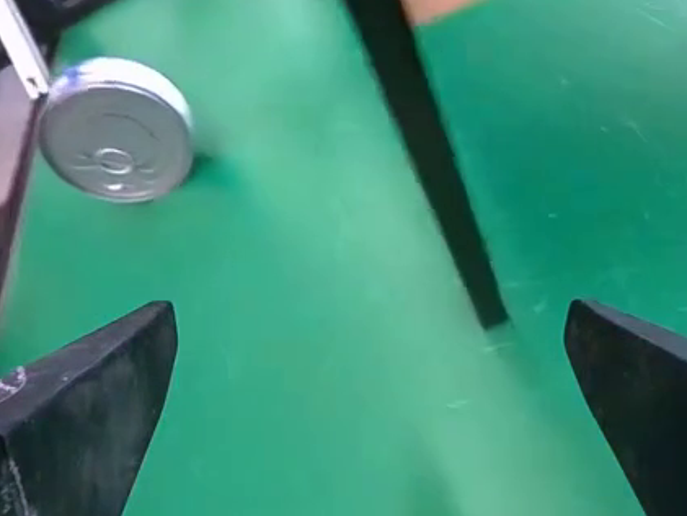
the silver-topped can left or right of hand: Left
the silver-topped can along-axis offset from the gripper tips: 216 millimeters
